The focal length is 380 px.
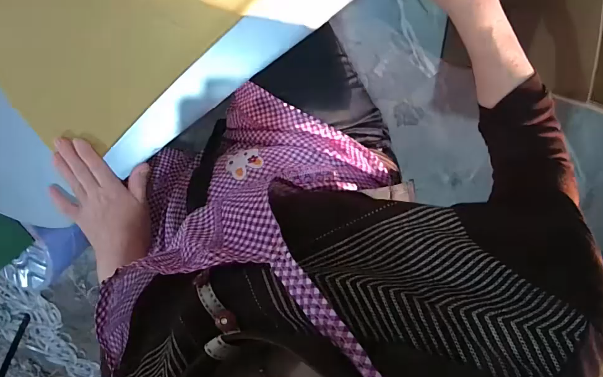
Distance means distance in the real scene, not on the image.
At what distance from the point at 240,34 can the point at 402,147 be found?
665 mm

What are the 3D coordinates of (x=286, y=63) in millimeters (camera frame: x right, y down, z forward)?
(-16, -149, 442)

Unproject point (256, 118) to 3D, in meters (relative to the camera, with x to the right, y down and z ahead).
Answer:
(-0.055, -0.085, 0.457)

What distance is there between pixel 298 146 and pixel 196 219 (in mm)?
156

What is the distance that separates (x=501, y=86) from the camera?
32.4 cm

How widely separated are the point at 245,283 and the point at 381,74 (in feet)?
2.442

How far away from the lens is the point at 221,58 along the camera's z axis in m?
0.354

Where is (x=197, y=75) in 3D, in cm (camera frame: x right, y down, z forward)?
(-10.3, -11.3, 36.1)

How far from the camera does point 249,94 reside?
46.7 centimetres

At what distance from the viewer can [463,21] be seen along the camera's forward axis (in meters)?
0.314

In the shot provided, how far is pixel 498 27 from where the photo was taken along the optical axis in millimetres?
305

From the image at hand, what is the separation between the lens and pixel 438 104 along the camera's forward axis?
3.003 ft

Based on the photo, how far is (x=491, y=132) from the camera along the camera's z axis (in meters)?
0.356

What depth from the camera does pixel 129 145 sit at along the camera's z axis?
390 mm

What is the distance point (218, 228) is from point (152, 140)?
15.3 centimetres

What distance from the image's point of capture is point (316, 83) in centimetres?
44.0
